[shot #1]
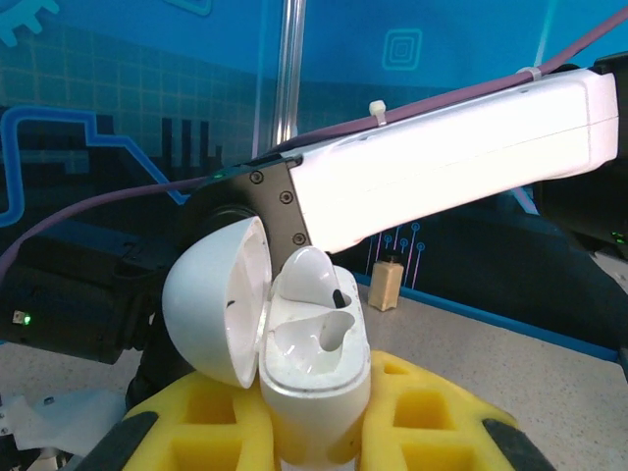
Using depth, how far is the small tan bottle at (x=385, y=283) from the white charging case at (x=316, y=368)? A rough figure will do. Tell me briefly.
Roughly 62 centimetres.
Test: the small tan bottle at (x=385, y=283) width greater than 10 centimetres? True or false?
false
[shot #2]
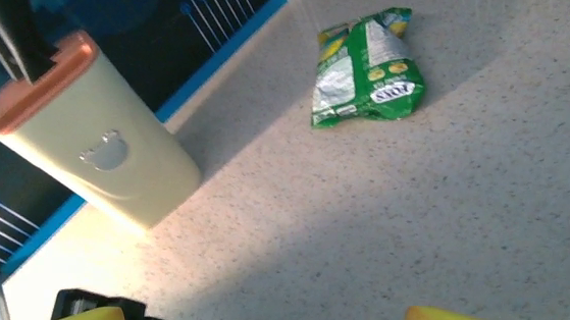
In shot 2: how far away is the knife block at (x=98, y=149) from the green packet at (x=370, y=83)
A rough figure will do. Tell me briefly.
Looks like 30 centimetres.
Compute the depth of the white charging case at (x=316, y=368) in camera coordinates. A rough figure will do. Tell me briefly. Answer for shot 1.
About 7 centimetres.
